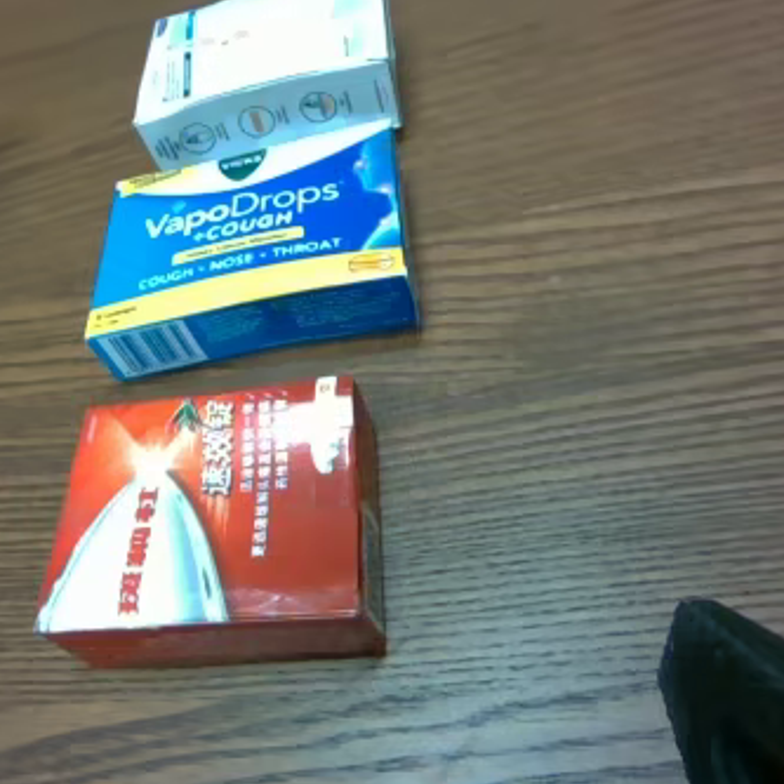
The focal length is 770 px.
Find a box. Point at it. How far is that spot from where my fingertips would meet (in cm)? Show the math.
Where the fingertips would meet: pixel (288, 645), depth ≈ 9.5 cm
Box: pixel (215, 554), depth ≈ 19.7 cm
Ahead = object depth - fingertip depth = 19.7 - 9.5 = 10.2 cm
Right of the fingertips ≈ -1.9 cm
Down from the fingertips ≈ 1.4 cm
Distance = √(ahead² + right² + down²) = √(10.2² + (-1.9)² + 1.4²) = 10.5 cm
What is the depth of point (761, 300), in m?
0.232
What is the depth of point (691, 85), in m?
0.294
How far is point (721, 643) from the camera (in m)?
0.082
